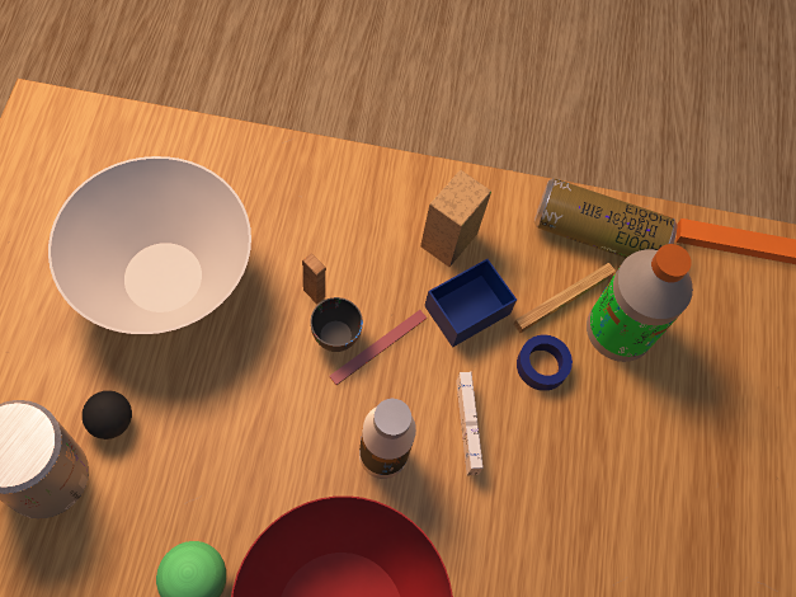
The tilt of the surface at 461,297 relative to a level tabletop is 0°.
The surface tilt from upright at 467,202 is 90°.
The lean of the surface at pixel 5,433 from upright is 90°.
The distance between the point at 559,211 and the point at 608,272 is 8 centimeters.
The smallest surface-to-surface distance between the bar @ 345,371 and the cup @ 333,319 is 1 centimeter.
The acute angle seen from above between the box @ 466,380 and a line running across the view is 85°.
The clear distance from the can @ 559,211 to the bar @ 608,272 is 1 centimeter.
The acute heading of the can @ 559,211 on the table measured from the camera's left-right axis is 19°.
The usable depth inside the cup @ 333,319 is 4 centimeters.
